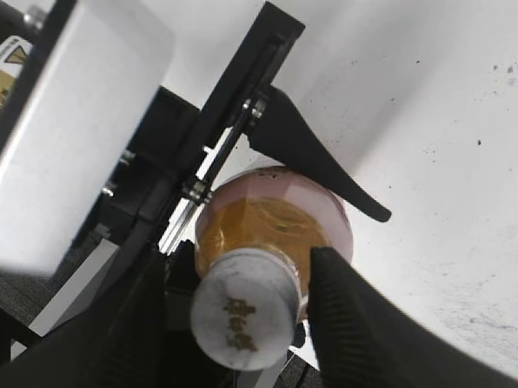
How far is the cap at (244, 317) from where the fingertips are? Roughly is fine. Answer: 0.01 m away.
